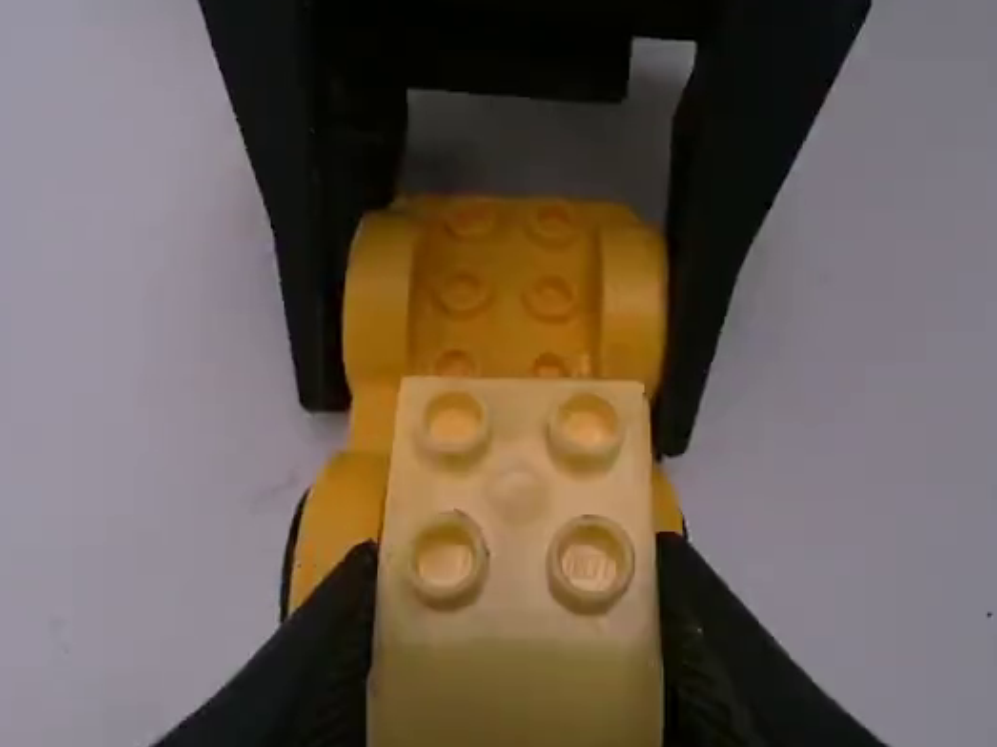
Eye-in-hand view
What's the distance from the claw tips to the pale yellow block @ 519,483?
~1.5 centimeters

